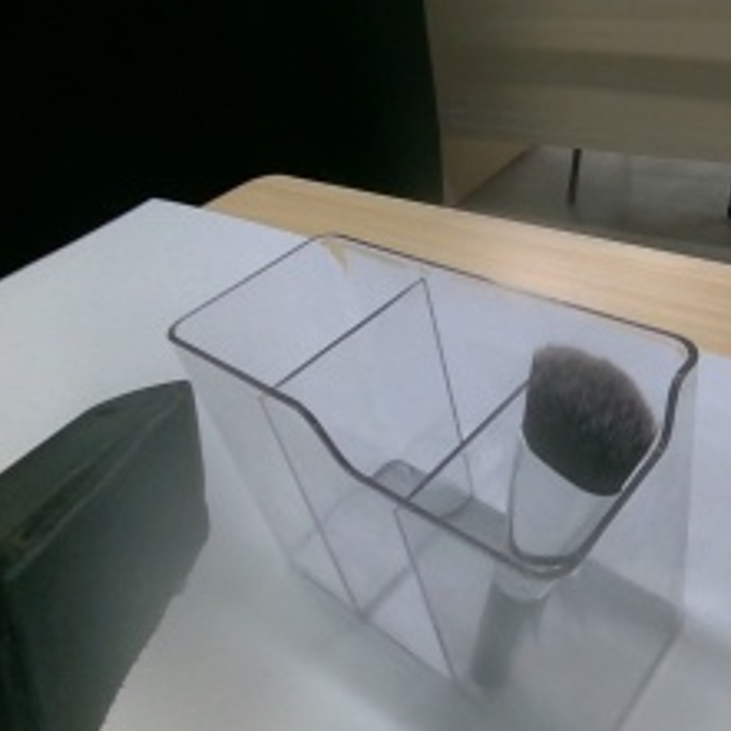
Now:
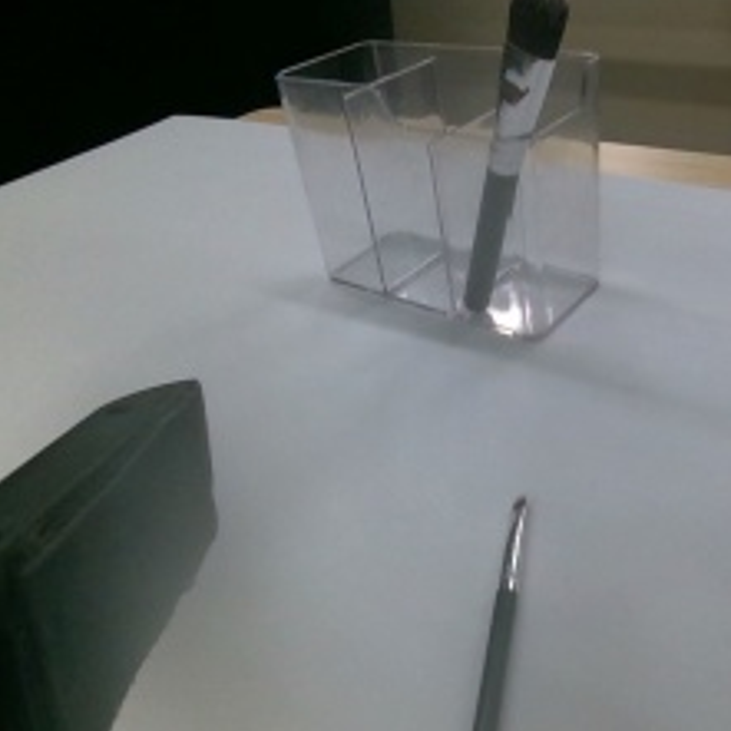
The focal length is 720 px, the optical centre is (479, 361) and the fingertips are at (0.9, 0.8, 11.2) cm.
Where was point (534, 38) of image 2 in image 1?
[577, 462]
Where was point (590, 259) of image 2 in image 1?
[671, 577]
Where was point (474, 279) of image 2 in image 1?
[483, 663]
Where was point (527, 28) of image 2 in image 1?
[564, 446]
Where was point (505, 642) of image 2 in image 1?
out of view
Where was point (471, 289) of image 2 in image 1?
[478, 669]
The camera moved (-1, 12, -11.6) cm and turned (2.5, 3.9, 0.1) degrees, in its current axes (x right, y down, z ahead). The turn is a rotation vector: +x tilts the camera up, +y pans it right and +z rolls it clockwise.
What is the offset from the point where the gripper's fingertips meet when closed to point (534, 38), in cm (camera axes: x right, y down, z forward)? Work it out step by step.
Same point in image 1: (577, 462)
Lens distortion: small
Corrected for the turn = (577, 462) rotated by (-2.5, -3.9, -0.1) degrees = (528, 493)
Parallax in y = 493 - 38 = 455 px
Pixels from centre = 493 - 361 = 132 px
Depth = (focal length · move down - pixels from centre · move ahead) / parallax = (720 · 12 - 132 · (-11.6)) / 455 = (8640 - (-1531.2)) / 455 = 10171.2 / 455 = 22.4 cm
Right of the camera = (x - centre x) · depth / focal length = (534 - 479) · 22.4 / 720 = 1.7 cm
Down from the camera = (y - centre y) · depth / focal length = (38 - 361) · 22.4 / 720 = -10.0 cm
From the fingertips = (right, down, depth) - fingertips = (1.7, -10.0, 22.4) - (0.9, 0.8, 11.2) = (0.8, -10.8, 11.2) cm
Between the fingers? no
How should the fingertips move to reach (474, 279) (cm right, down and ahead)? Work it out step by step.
Same point in image 1: (483, 663)
Lens distortion: small
Corrected for the turn = (483, 663) rotated by (-2.5, -3.9, -0.1) degrees = (434, 701)
Parallax in y = 701 - 279 = 422 px
Pixels from centre = 701 - 361 = 340 px
Depth = (focal length · move down - pixels from centre · move ahead) / parallax = (720 · 12 - 340 · (-11.6)) / 422 = (8640 - (-3944)) / 422 = 12584 / 422 = 29.8 cm
Right of the camera = (x - centre x) · depth / focal length = (474 - 479) · 29.8 / 720 = -0.2 cm
Down from the camera = (y - centre y) · depth / focal length = (279 - 361) · 29.8 / 720 = -3.4 cm
From the fingertips = (right, down, depth) - fingertips = (-0.2, -3.4, 29.8) - (0.9, 0.8, 11.2) = (-1.1, -4.2, 18.6) cm
Between the fingers? no
